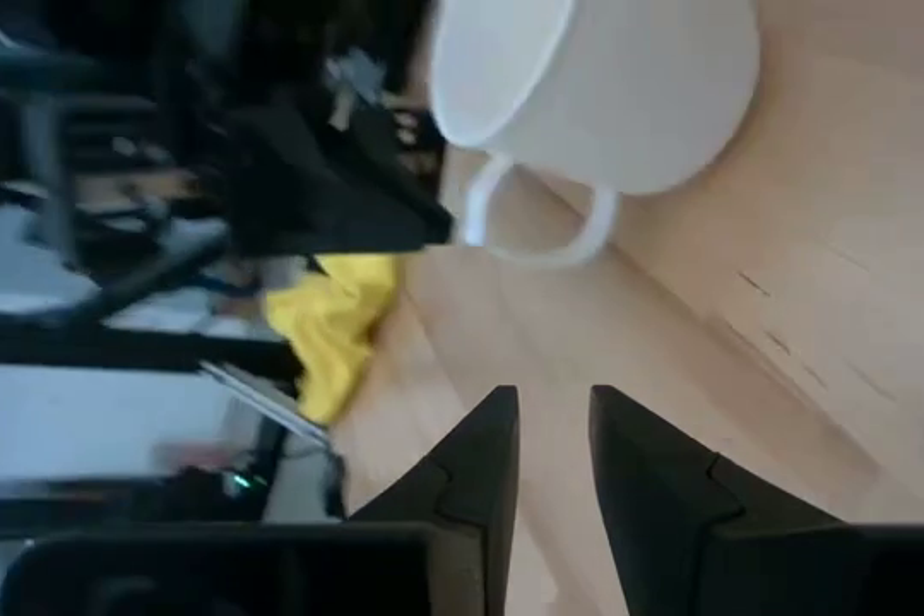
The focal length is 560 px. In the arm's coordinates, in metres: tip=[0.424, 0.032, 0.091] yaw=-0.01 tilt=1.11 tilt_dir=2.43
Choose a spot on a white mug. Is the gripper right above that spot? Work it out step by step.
White mug: at (594, 88)
Where the gripper would land: (832, 423)
Offset right in the image ≈ -0.020 m
Offset up in the image ≈ 0.098 m
Image right, in the arm's axes = (cos(yaw), sin(yaw)) = (cos(-0.01), sin(-0.01)) = (1.000, -0.010)
Image up, in the arm's axes = (-sin(yaw), cos(yaw)) = (0.010, 1.000)
Move = offset right × image right + offset up × image up = -0.020 × (1.000, -0.010) + 0.098 × (0.010, 1.000) = (-0.019, 0.098) m
Goal = tip + move = (0.424, 0.032) + (-0.019, 0.098) = (0.405, 0.130) m
Length of the move = √((-0.019)² + 0.098²) = 0.100 m
Lined up (within 0.02 m)? 0.100 ≥ 0.02, so no
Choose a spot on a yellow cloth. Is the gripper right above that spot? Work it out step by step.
Yellow cloth: at (325, 313)
Where the gripper would land: (832, 423)
Offset right in the image ≈ -0.355 m
Offset up in the image ≈ 0.100 m
Image right, in the arm's axes = (cos(yaw), sin(yaw)) = (cos(-0.01), sin(-0.01)) = (1.000, -0.010)
Image up, in the arm's axes = (-sin(yaw), cos(yaw)) = (0.010, 1.000)
Move = offset right × image right + offset up × image up = -0.355 × (1.000, -0.010) + 0.100 × (0.010, 1.000) = (-0.354, 0.104) m
Goal = tip + move = (0.424, 0.032) + (-0.354, 0.104) = (0.070, 0.136) m
Length of the move = √((-0.354)² + 0.104²) = 0.369 m
Lined up (within 0.02 m)? 0.369 ≥ 0.02, so no
